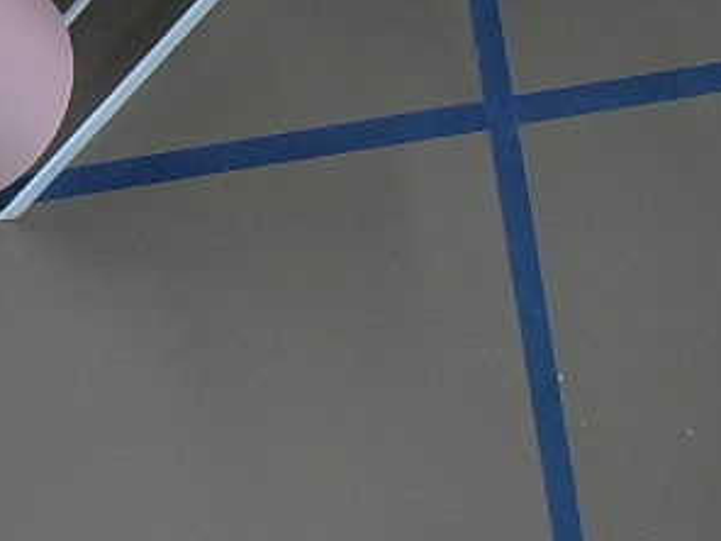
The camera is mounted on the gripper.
<question>Could you tell me how far apart the spot at pixel column 317, row 386 and the spot at pixel column 127, row 303 really are?</question>
<answer>Looks like 0.070 m.</answer>
<question>Estimate the true distance between the spot at pixel column 54, row 512 and the spot at pixel column 405, row 298.</question>
<answer>The distance is about 0.140 m.</answer>
<question>How far does the spot at pixel column 317, row 386 lie from the point of view of this shot?</question>
<answer>It's 0.388 m away.</answer>
